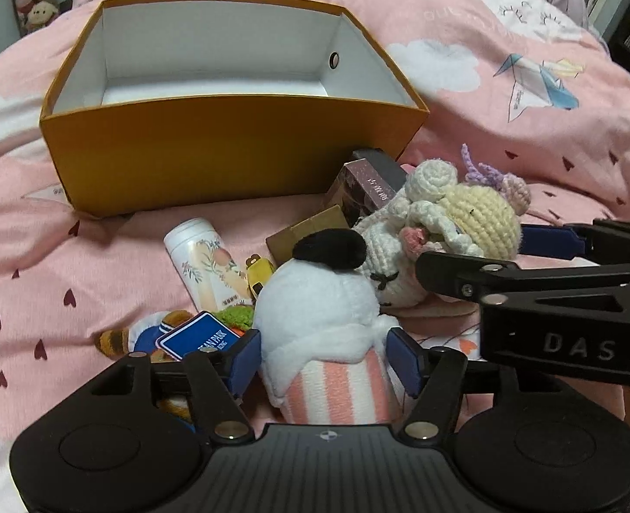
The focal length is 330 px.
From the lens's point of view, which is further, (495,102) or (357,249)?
(495,102)

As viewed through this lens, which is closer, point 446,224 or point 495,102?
point 446,224

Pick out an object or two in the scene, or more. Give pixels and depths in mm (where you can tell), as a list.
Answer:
- orange box (222, 149): 221 mm
- blue sign (199, 336): 151 mm
- white plush (321, 311): 135 mm
- yellow toy car (258, 271): 244 mm
- white bottle (204, 263): 232 mm
- brown card box (303, 232)

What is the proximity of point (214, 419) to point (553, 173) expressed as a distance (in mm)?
324

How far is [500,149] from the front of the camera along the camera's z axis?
0.26 meters

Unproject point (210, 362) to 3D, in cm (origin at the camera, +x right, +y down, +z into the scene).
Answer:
(-3.2, 3.2, 9.3)

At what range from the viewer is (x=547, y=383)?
0.07 metres

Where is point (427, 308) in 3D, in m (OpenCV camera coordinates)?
(0.064, 0.030, 0.177)

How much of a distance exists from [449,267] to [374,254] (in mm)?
60

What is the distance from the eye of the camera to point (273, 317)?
0.14 m

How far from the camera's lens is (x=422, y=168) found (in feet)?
0.54

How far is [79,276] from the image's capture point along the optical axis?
0.18 m

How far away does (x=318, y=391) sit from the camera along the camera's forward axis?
0.12 meters

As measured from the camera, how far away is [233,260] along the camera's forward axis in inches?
10.04

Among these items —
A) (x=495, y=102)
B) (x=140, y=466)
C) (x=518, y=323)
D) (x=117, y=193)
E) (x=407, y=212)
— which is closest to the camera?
(x=140, y=466)

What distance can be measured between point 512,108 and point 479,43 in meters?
0.10

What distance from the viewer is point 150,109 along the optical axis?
6.59 inches

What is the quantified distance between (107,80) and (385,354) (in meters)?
0.42
